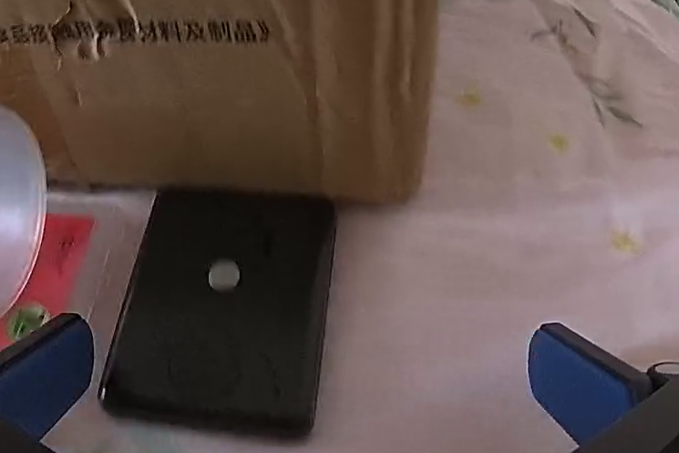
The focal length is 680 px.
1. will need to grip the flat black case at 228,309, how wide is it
about 5.1 cm
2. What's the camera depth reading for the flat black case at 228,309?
about 16.4 cm
